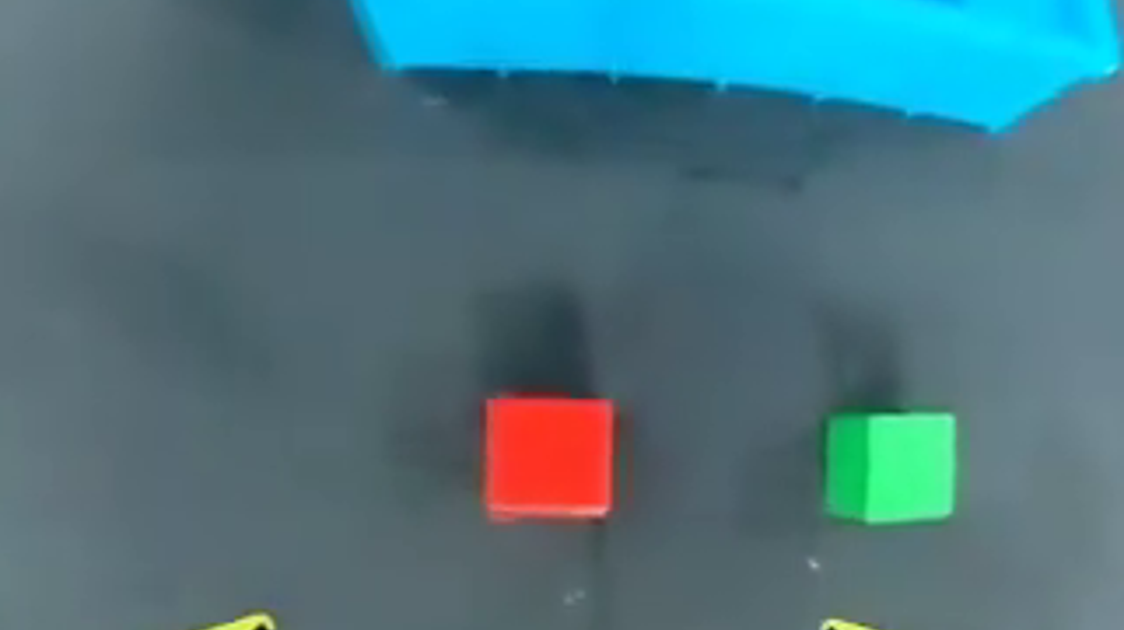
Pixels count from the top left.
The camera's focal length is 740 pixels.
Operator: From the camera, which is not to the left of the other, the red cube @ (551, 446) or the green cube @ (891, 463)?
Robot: the green cube
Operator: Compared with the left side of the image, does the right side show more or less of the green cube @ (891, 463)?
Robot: more
